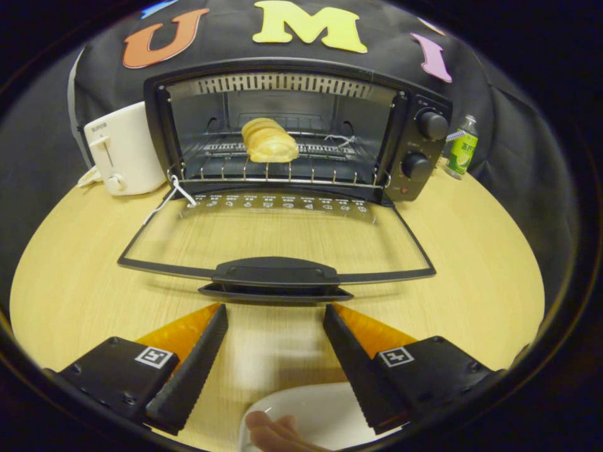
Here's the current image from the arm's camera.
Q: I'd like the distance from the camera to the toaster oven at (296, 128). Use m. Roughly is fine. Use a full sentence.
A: The toaster oven at (296, 128) appears at a camera distance of 0.35m.
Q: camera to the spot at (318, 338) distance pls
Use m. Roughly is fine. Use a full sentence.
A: The range from the camera to the spot at (318, 338) is 0.13m.
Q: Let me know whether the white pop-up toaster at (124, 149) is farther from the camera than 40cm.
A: nope
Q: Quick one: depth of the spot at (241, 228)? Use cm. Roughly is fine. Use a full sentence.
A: The camera sees the spot at (241, 228) at a depth of 21cm.
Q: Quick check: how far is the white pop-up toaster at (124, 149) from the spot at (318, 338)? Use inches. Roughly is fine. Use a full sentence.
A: The real-world distance between the white pop-up toaster at (124, 149) and the spot at (318, 338) is approximately 12in.
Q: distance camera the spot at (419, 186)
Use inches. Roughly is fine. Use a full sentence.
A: The range from the camera to the spot at (419, 186) is 9in.
